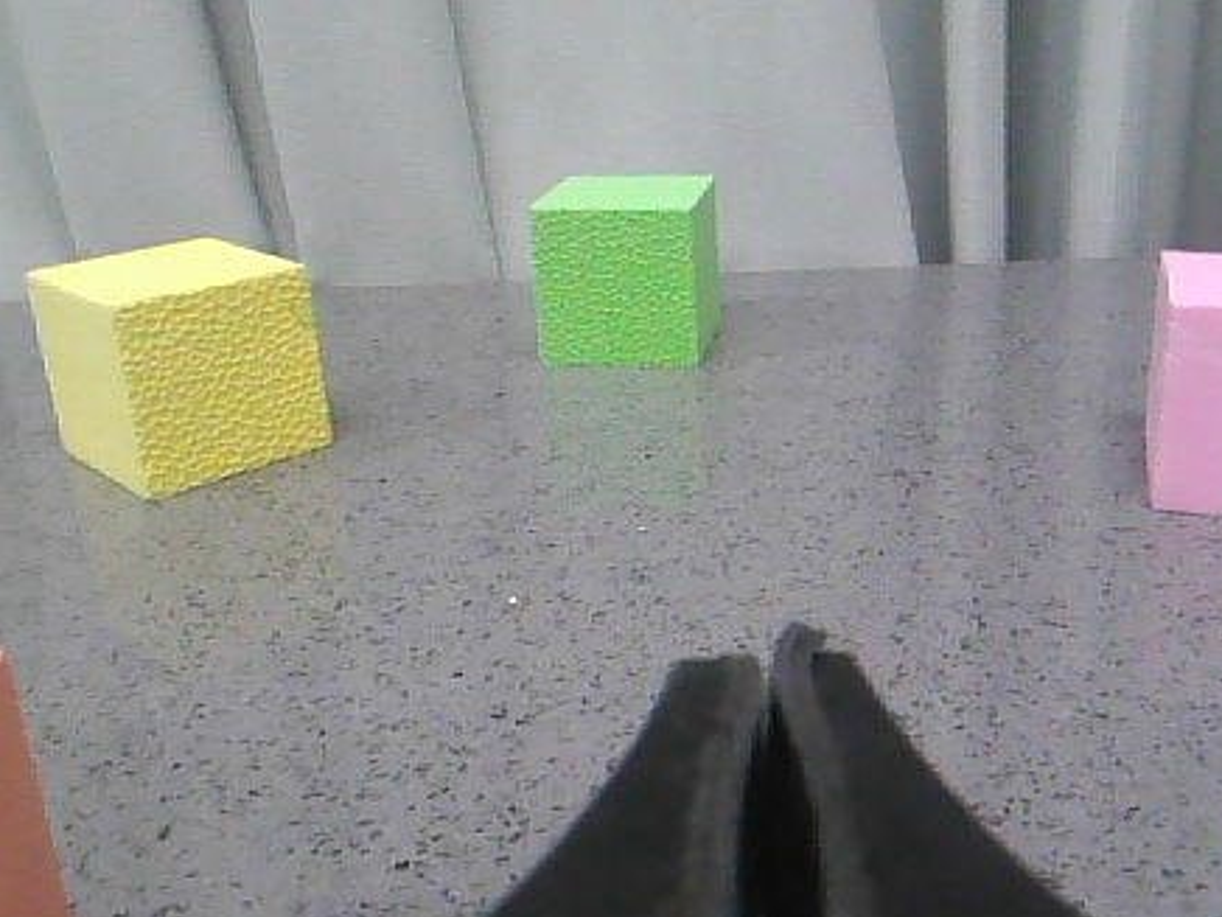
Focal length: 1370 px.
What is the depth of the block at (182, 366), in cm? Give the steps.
Real size ~ 8.1 cm
Endpoints: (53, 392), (317, 339)
Size in the image = sqrt((317 - 53)**2 + (392 - 339)**2) = 269 px
Depth = focal length * real size / size in the image = 1370 * 8.1 / 269 = 41.3 cm
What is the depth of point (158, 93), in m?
0.595
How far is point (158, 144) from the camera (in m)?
0.603
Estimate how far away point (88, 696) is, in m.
0.306
